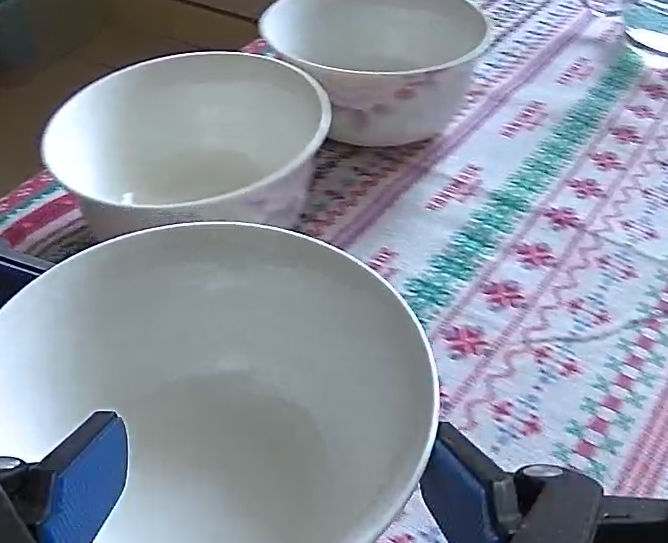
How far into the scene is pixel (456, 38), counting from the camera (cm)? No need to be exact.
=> 36 cm
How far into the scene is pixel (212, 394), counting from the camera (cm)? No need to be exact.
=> 18 cm
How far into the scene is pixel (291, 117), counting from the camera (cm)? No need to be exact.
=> 30 cm
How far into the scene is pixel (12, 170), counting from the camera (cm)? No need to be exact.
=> 128 cm
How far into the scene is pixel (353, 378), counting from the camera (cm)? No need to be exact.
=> 17 cm
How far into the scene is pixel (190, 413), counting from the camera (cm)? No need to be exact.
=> 18 cm
